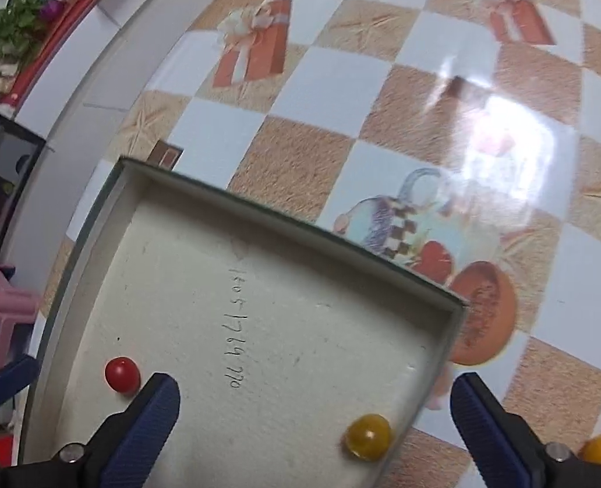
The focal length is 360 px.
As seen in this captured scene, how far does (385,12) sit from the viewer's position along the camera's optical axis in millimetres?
226

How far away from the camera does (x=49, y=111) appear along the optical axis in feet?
3.548

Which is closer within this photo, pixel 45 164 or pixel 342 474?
pixel 342 474

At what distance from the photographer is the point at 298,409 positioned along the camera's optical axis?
16.6 cm

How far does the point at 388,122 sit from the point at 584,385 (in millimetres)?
186

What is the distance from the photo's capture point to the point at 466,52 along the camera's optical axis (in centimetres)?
20.0

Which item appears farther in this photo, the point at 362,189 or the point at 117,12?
the point at 117,12

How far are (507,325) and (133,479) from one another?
0.560 feet

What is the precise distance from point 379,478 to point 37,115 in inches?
59.75

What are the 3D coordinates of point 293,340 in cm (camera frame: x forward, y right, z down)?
(17.6, -0.4, 4.8)

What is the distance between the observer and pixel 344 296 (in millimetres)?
176

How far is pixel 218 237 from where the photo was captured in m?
0.202

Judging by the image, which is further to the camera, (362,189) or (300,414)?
(362,189)

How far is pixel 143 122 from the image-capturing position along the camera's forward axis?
0.809ft

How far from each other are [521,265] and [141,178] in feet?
0.762

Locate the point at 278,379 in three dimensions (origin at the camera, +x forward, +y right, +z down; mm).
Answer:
(172, -12, 69)

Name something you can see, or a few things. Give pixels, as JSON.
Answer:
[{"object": "shallow cream tray", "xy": [276, 226]}]

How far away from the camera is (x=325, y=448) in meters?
0.158
